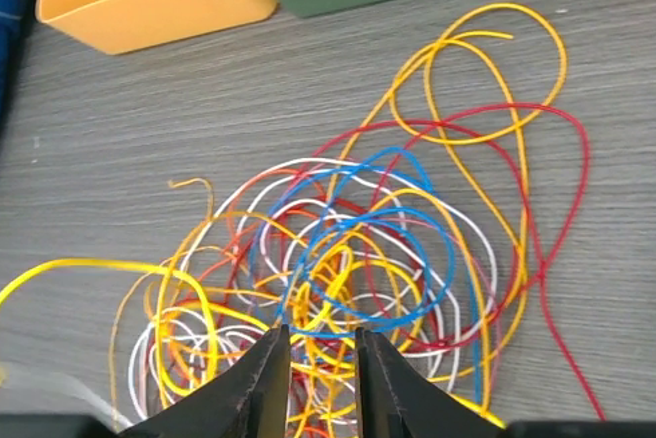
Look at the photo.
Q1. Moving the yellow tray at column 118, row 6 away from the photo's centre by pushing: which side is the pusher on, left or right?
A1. right

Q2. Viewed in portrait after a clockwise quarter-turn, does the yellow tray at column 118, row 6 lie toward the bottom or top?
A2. top

